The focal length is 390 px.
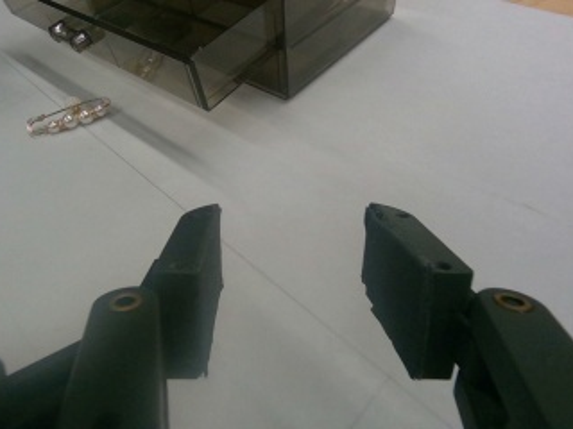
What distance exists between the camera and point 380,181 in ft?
0.675

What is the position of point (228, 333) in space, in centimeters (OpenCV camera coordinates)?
(-2.4, 4.9, 15.9)

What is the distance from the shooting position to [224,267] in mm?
178

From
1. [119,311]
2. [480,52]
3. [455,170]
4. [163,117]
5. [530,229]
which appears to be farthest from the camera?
[480,52]

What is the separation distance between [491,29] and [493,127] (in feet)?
0.361

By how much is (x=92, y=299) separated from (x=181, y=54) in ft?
0.393

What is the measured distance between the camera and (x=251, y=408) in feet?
0.464

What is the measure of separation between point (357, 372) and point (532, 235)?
0.340 ft

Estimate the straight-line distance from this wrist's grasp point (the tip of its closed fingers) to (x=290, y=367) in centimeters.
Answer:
6.4

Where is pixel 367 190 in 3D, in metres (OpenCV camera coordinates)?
(0.041, -0.012, 0.203)

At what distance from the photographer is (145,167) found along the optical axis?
0.221 m

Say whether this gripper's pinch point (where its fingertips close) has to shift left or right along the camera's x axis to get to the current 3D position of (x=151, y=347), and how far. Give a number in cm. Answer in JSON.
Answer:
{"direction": "left", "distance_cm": 2.1}

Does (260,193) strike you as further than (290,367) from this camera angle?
Yes

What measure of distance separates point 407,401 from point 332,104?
0.172 m

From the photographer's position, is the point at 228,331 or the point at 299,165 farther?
the point at 299,165

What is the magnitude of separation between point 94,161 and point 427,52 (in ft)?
0.765

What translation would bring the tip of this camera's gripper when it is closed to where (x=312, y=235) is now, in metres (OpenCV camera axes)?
(0.011, 0.003, 0.074)

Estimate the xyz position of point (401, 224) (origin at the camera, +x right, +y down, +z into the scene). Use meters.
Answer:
(0.027, 0.002, 0.093)

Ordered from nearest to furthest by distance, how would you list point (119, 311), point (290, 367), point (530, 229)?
1. point (119, 311)
2. point (290, 367)
3. point (530, 229)

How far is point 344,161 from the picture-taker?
0.216m

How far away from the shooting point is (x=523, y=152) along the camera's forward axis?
214mm

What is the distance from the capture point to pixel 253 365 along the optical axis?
0.151 meters

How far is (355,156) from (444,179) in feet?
0.155

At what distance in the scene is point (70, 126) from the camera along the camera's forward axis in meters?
0.244

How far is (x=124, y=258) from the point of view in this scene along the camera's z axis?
0.183 metres

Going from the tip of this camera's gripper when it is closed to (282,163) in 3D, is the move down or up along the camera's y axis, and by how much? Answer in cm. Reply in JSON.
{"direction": "up", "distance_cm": 3.5}

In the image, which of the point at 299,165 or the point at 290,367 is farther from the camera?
the point at 299,165
